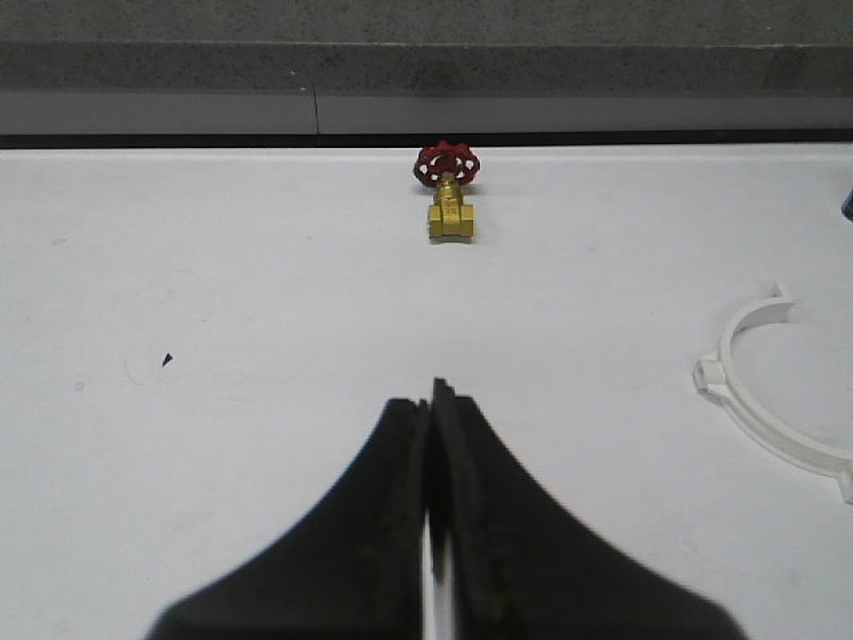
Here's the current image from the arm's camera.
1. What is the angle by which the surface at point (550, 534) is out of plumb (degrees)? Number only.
48
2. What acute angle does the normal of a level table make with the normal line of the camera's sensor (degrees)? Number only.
41
